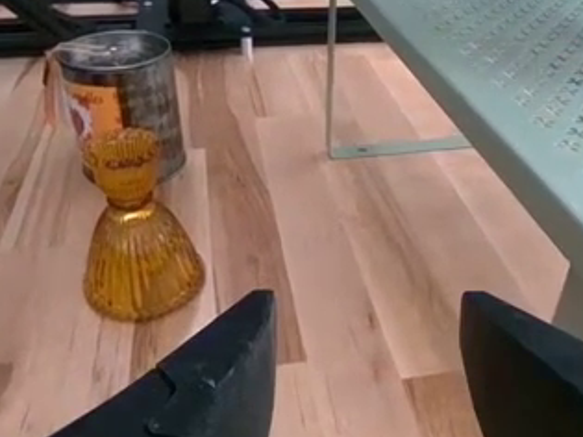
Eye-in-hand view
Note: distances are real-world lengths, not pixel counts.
Query: Let me check the distance from the spot at pixel <454, 12> to the spot at pixel <530, 243>. A rough figure will do.
Result: Best guess: 17 cm.
Query: Report the point-to-point distance between the spot at pixel <213, 113> and the spot at pixel <180, 49>. A rough figure will do.
Result: Straight line: 16 cm.
Query: i need the depth for the spot at pixel <530, 243>
A rough figure will do.
Result: Estimated at 39 cm.
Query: What is the depth value of the spot at pixel <102, 399>? A rough figure will do.
Result: Roughly 29 cm from the viewpoint.
Query: Is the spot at pixel <232, 86> farther from the camera than the spot at pixel <511, 112>, or is it the other way around?
Result: It's the spot at pixel <232, 86>.
